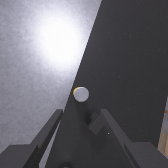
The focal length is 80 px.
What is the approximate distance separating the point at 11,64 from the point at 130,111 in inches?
57.61

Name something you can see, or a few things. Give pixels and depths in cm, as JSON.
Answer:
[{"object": "can", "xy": [81, 94], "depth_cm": 33.3}]

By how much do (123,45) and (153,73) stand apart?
29.9 cm

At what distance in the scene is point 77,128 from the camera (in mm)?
440

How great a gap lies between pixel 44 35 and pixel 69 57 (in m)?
0.489

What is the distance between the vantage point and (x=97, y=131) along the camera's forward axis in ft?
1.243

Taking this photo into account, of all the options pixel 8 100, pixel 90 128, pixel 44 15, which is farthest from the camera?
pixel 44 15

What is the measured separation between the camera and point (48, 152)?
105.7cm

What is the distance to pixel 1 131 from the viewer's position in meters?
0.978

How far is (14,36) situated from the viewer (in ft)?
3.510

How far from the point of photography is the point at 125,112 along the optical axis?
497mm

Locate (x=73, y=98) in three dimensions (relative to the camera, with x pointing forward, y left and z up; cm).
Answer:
(44.6, 6.3, -8.3)

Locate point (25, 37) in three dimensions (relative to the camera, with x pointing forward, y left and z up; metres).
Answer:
(1.092, 0.836, 0.653)

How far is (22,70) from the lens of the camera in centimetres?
106.1

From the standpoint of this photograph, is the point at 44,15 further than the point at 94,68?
Yes

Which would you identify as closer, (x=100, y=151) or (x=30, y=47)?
(x=100, y=151)

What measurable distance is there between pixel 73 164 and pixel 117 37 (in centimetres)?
81.4

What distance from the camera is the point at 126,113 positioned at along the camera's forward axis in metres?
0.498
